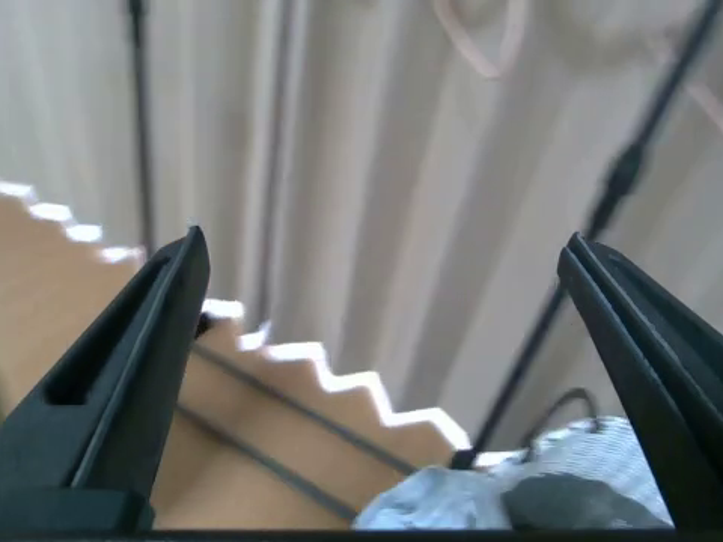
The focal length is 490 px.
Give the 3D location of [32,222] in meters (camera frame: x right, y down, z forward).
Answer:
(-0.976, -0.145, 1.423)

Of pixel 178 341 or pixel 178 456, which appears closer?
pixel 178 341

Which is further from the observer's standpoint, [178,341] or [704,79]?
[704,79]

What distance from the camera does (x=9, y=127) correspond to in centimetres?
116.9

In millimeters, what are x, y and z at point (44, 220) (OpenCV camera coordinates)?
(-947, -150, 1435)

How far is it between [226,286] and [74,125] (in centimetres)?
49.3

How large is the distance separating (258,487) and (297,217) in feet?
1.746

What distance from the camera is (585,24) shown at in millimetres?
646

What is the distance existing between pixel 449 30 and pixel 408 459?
0.815 metres

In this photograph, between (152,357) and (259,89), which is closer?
(152,357)

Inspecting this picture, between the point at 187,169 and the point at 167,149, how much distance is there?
10.7 cm

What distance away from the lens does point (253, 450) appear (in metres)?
0.996

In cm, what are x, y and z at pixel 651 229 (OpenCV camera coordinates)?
(44.7, -6.4, 76.0)

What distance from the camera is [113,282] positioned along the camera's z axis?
1308mm

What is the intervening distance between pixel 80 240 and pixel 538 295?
116.1 centimetres

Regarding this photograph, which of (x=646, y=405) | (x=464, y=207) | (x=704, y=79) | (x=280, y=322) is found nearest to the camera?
(x=646, y=405)

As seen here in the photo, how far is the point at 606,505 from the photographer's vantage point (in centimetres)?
80.4

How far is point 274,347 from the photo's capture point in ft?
3.980

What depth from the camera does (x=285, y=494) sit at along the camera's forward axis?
93.6 cm

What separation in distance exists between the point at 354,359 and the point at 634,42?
0.808m

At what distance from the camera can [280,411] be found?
1075 mm

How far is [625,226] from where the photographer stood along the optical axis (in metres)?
0.771

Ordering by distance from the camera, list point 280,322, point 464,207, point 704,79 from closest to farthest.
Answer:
1. point 704,79
2. point 464,207
3. point 280,322
